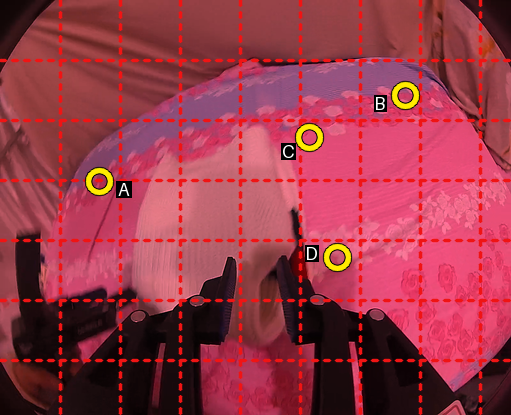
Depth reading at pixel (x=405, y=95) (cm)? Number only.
32.3

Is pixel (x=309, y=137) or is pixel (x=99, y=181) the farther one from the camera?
pixel (x=99, y=181)

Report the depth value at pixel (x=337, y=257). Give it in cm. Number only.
22.7

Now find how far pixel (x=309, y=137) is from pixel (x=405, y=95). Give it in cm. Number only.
32.3

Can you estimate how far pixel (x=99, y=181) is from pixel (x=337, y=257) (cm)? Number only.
68.3

